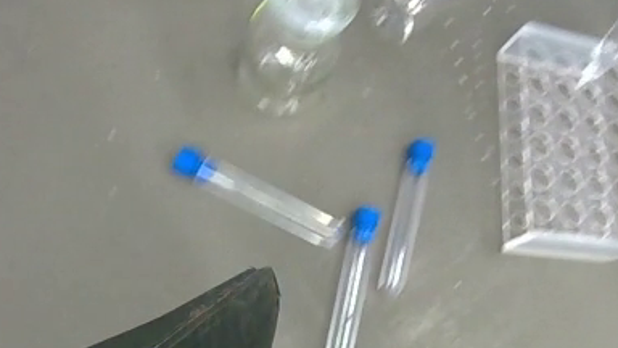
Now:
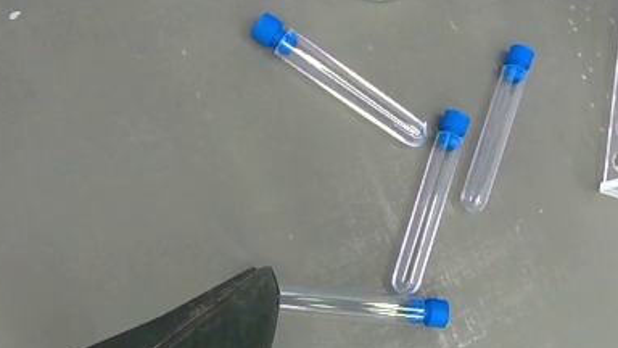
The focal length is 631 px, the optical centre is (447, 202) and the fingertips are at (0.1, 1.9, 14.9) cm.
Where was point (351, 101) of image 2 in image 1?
[268, 215]
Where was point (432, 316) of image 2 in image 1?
out of view
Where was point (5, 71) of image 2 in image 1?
out of view
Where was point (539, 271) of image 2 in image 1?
[461, 339]
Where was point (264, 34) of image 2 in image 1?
[184, 166]
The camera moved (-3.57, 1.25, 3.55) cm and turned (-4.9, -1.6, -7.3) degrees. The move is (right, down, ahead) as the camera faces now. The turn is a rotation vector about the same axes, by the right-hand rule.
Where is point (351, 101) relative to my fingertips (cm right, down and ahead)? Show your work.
Match in image 1: (268, 215)
Lens distortion: small
Without the rotation = (268, 215) rotated by (4.9, 1.6, 7.3) degrees = (290, 140)
Shift in x = 290 - 351 = -61 px
Pixels from centre = 290 - 447 = -157 px
Depth = (focal length * move right - pixels from centre * move ahead) / shift = (631 * (-3.57) - (-157) * 3.55) / (-61) = (-2252.67 - (-557.35)) / (-61) = -1695.32 / (-61) = 27.8 cm
Right of the camera = (x - centre x) * depth / focal length = (351 - 447) * 27.8 / 631 = -4.2 cm
Down from the camera = (y - centre y) * depth / focal length = (101 - 202) * 27.8 / 631 = -4.4 cm
Offset = (right, down, depth) - fingertips = (-4.2, -4.4, 27.8) - (0.1, 1.9, 14.9) = (-4.3, -6.3, 12.9) cm
Between the fingers? no
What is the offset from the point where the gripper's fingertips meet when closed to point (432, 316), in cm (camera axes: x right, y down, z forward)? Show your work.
Match in image 1: out of view, so can't triangulate
Depth by eye ~ 27.3 cm
Right of the camera = (x - centre x) * depth / focal length = (432 - 447) * 27.3 / 631 = -0.6 cm
Down from the camera = (y - centre y) * depth / focal length = (316 - 202) * 27.3 / 631 = 4.9 cm
Offset = (right, down, depth) - fingertips = (-0.6, 4.9, 27.3) - (0.1, 1.9, 14.9) = (-0.7, 3.0, 12.4) cm
Between the fingers? no
